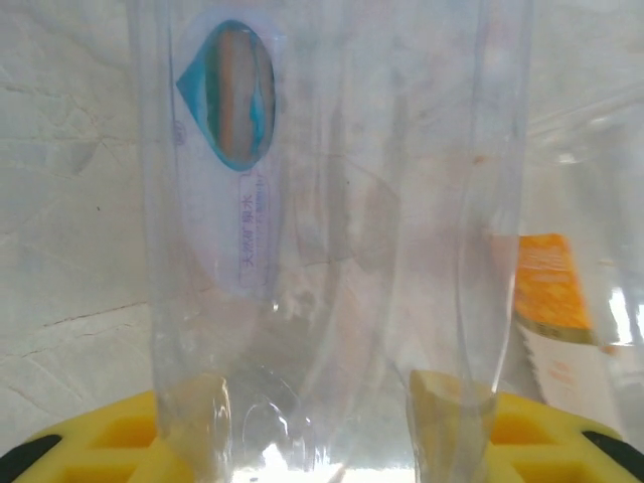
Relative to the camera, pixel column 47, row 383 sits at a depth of twelve centimetres.
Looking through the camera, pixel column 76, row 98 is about eleven centimetres away.
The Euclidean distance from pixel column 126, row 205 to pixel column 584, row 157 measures fifteen centimetres.
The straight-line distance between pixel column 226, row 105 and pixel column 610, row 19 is thirteen centimetres.
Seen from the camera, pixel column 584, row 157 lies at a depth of fourteen centimetres.
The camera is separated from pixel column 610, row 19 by thirteen centimetres.
